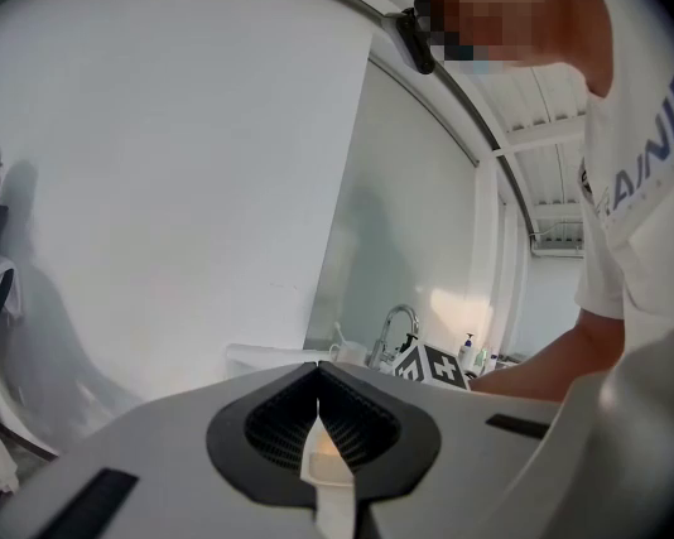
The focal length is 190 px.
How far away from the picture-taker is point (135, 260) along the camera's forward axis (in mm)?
321

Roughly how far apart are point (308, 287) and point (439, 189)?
1.26m

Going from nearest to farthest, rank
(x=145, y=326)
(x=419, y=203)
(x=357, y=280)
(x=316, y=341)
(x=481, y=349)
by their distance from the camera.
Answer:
(x=145, y=326) < (x=316, y=341) < (x=357, y=280) < (x=419, y=203) < (x=481, y=349)

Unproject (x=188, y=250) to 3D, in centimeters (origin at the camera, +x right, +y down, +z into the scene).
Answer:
(-37.5, -4.8, 39.7)

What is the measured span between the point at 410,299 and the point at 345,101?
42.34 inches

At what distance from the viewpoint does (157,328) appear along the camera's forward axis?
0.35 m

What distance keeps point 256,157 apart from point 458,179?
66.42 inches

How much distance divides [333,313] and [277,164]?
2.077ft

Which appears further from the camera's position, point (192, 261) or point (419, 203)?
point (419, 203)

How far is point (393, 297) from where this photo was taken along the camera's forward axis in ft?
3.42

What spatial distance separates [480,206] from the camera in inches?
64.29

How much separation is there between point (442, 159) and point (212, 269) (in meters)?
1.69

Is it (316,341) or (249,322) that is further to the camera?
(316,341)

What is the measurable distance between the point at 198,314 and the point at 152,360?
19.6 cm

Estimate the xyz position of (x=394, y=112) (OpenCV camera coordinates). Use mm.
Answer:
(394, -994, 1005)

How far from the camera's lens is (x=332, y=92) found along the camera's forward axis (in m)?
0.59

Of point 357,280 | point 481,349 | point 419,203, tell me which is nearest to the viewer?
point 357,280

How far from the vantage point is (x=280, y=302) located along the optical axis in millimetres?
539

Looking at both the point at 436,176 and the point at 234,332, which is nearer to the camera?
the point at 234,332

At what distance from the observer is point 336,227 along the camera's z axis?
817mm

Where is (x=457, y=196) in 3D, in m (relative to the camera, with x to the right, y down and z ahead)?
(1.019, -0.602, 1.428)

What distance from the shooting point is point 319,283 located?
2.594ft

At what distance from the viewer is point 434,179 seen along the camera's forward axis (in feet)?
4.04
